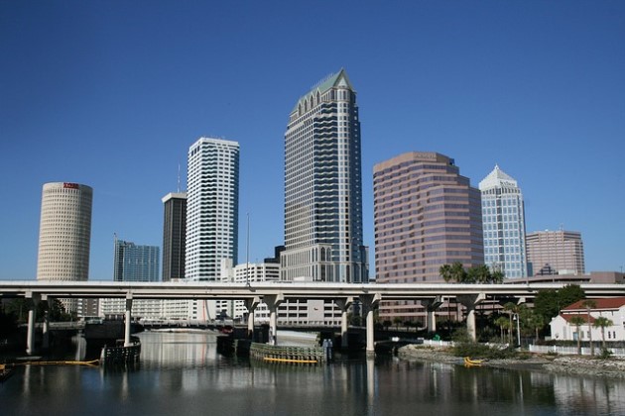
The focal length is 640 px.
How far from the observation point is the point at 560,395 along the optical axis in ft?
247

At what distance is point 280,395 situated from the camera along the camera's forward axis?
257ft

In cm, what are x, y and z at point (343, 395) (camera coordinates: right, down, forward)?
(382, 2299, 7831)

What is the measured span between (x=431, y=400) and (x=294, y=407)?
52.7 ft

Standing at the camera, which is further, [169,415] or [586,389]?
[586,389]

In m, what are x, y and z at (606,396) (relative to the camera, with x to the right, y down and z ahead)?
(33.65, 21.62, 73.25)

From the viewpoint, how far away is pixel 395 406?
69.6 m

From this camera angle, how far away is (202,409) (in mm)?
68625

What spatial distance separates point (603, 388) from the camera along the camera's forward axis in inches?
3125

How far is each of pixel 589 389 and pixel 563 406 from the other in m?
13.8

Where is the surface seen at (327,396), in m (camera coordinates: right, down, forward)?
(1.86, 22.85, 77.44)

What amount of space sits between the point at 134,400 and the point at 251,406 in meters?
14.8

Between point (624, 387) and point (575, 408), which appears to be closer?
point (575, 408)

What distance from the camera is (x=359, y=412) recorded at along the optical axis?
66188mm

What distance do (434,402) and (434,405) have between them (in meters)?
2.06

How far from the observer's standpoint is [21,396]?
2987 inches

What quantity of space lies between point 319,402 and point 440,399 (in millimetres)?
14044

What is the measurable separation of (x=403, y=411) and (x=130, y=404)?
30.3m

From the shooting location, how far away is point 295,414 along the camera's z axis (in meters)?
65.2

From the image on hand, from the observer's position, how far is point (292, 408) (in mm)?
68812
